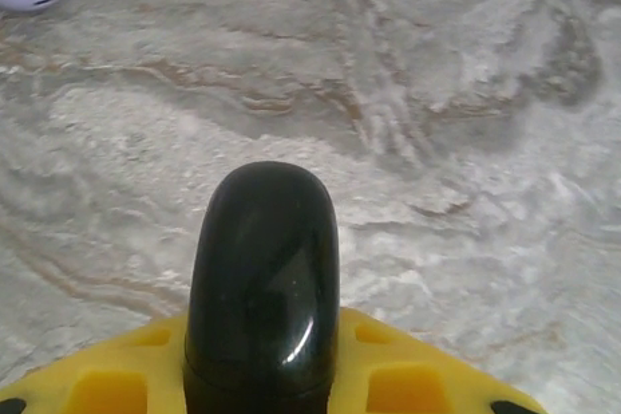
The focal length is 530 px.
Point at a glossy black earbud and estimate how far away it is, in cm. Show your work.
Location: (262, 320)
Edges: (188, 312), (336, 321)
Apparent size = sqrt((336 - 188)^2 + (321 - 312)^2) = 148 px
Actual size: about 1.9 cm
Distance = focal length * actual size / apparent size = 530 * 1.9 / 148 = 6.8 cm
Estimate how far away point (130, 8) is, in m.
0.28
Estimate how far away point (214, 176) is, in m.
0.25
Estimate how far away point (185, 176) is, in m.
0.25
